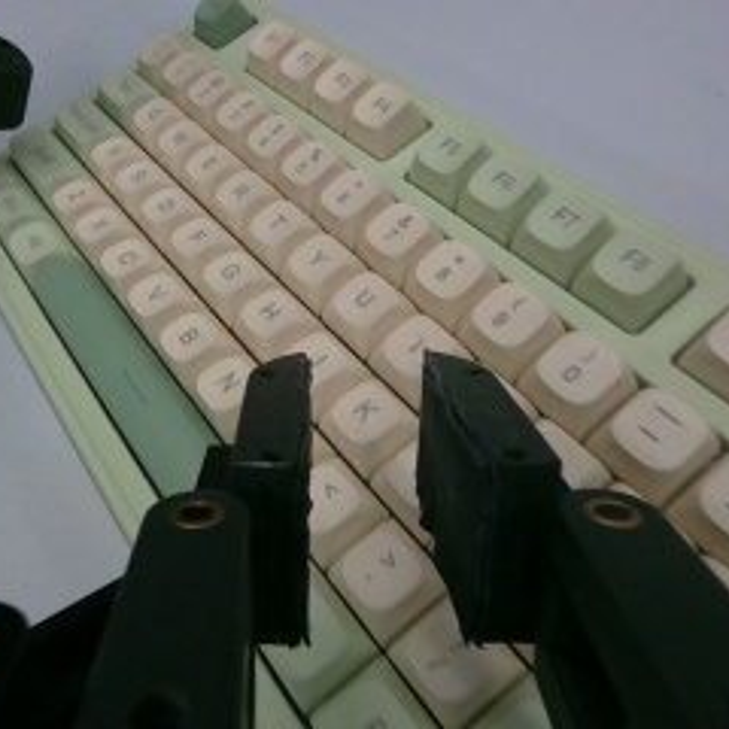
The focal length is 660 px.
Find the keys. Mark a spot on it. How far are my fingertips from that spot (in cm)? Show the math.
Where the fingertips would meet: pixel (360, 402), depth ≈ 11.2 cm
Keys: pixel (366, 417), depth ≈ 14.3 cm
Forward = object depth - fingertip depth = 14.3 - 11.2 = 3.1 cm
Right of the fingertips ≈ 0.4 cm
Down from the fingertips ≈ 0.5 cm
Straight-line distance = sqrt(forward^2 + right^2 + down^2) = sqrt(3.1^2 + 0.4^2 + 0.5^2) = 3.2 cm
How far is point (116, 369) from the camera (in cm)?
16.6
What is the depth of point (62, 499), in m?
0.18
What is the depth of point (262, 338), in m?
0.16
